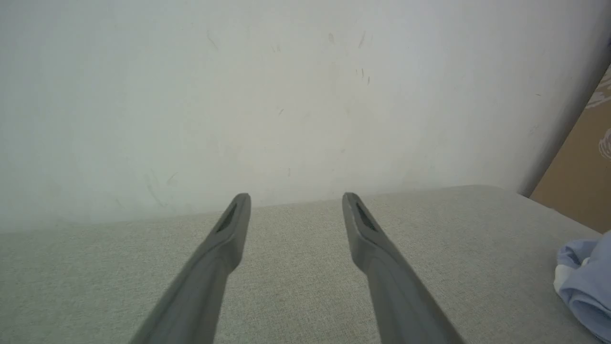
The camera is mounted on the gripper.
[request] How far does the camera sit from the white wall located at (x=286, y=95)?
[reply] 43.6 centimeters
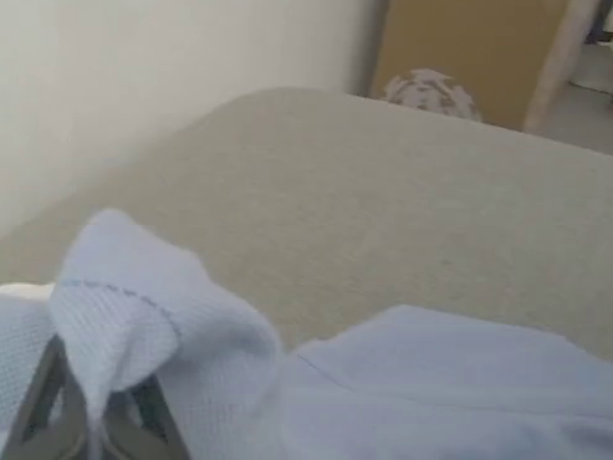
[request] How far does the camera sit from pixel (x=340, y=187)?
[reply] 52.7 centimeters
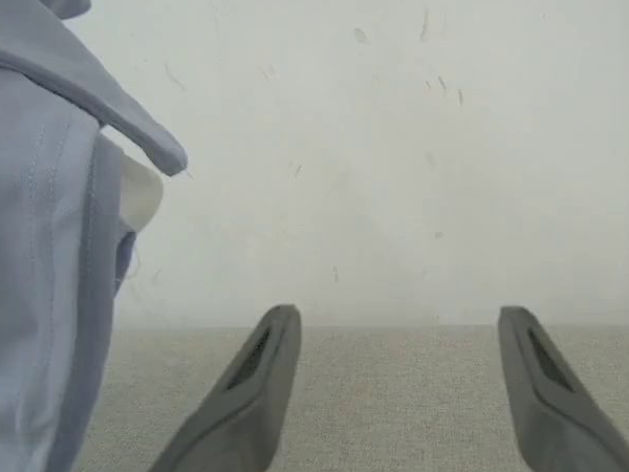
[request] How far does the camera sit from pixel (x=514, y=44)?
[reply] 47.3 centimeters
